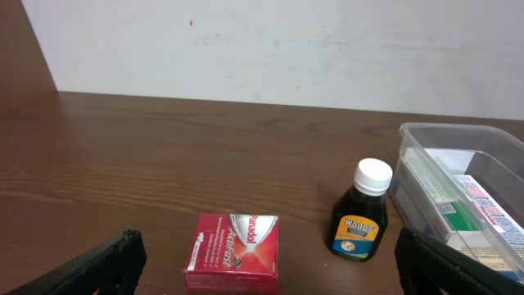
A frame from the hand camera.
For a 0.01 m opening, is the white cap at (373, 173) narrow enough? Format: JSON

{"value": false}

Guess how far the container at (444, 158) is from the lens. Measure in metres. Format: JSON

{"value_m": 0.354}

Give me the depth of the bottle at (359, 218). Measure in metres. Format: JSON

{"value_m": 0.247}

